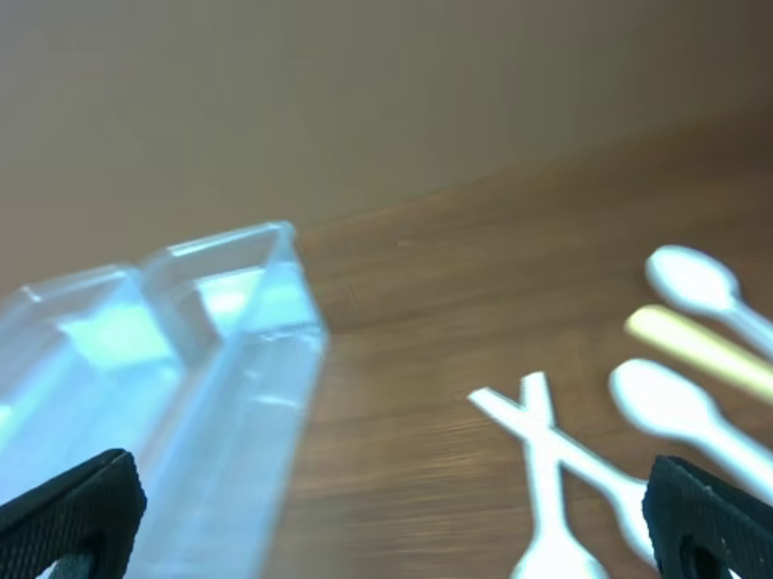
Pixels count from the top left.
<question>How far does the white spoon at pixel (693, 280) sit to either side of the jaws?</question>
<answer>Right: 19.3 centimeters</answer>
<question>how far is the white spoon at pixel (693, 280) in front of gripper along the direction its pointing</question>
<answer>23.8 centimeters</answer>
